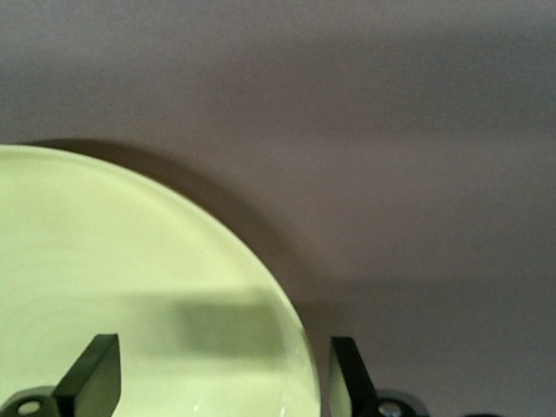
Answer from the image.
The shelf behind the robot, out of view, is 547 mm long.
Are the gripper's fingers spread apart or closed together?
Spread apart

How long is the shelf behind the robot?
547 mm

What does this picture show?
A pale yellow-green round dish sits on a plain grey surface, with the black fingers of a gripper at the bottom edge.

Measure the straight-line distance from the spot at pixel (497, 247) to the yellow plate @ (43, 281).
about 0.155 m

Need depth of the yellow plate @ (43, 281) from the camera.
about 0.169 m

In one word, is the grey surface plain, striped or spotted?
Plain

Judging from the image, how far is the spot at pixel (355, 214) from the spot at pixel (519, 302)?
about 0.066 m

